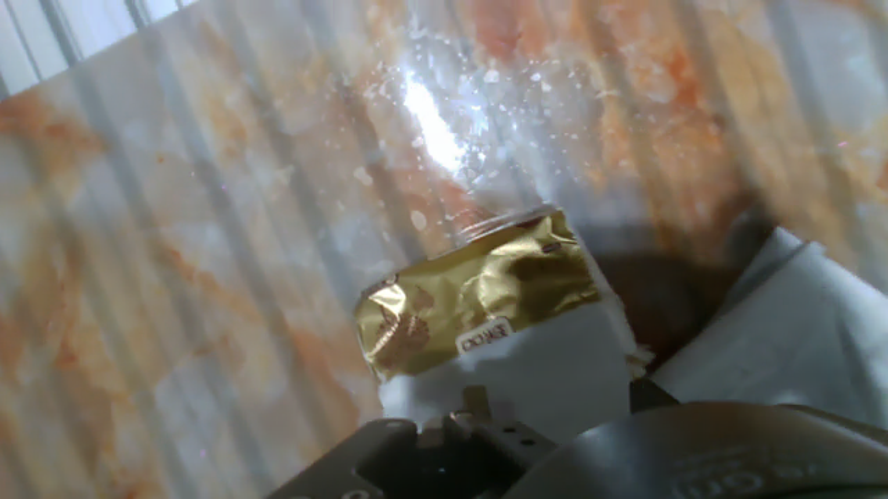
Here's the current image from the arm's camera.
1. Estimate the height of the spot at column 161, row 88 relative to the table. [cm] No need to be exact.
It's 0 centimeters up.
